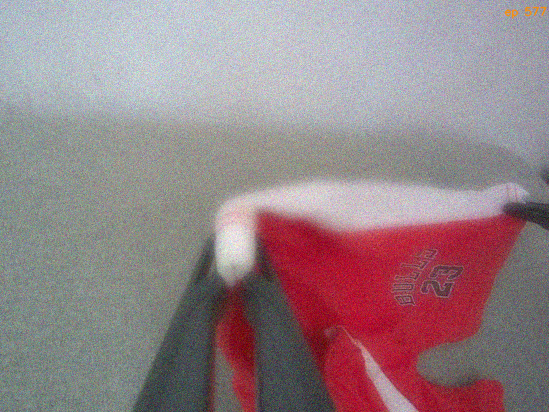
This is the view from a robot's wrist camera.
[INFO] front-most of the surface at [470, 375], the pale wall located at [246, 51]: surface at [470, 375]
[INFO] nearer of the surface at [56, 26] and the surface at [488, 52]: surface at [56, 26]
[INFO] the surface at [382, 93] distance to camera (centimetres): 54.8
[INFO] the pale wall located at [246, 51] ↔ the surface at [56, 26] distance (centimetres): 25.5
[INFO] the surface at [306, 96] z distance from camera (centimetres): 52.1
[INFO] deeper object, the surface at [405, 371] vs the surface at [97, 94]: surface at [97, 94]
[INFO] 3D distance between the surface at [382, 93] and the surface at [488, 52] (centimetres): 18.1
